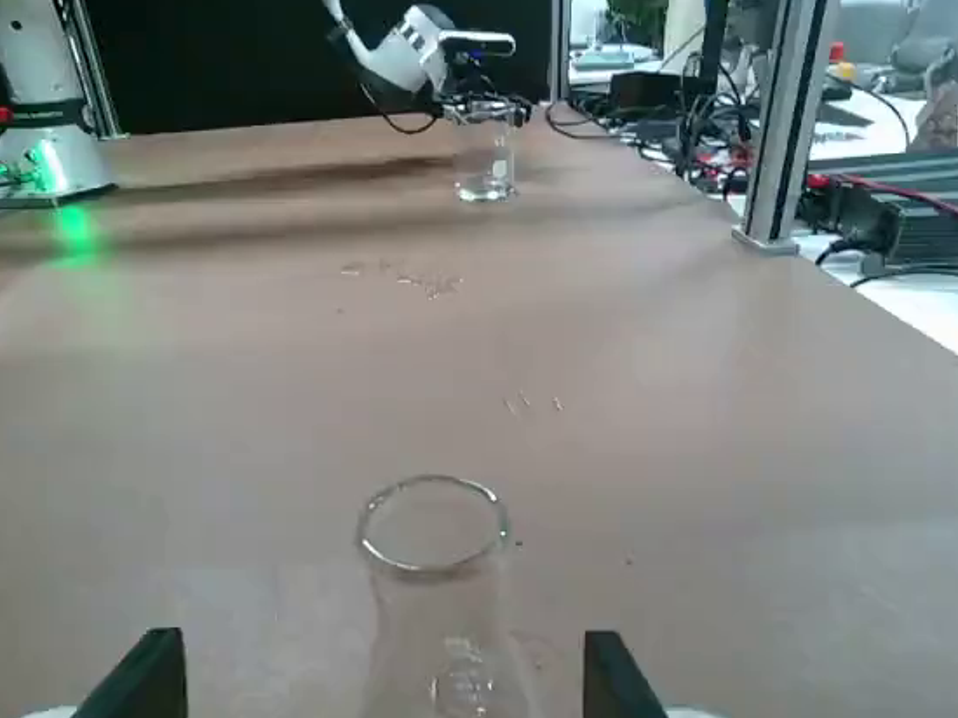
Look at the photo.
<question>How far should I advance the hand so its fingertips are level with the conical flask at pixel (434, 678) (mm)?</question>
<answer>Looks like 124 mm.</answer>
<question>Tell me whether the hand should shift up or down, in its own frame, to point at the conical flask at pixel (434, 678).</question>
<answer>The gripper should go down.</answer>
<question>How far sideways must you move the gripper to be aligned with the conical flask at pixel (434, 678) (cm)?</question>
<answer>Best guess: 1.1 cm to the right.</answer>
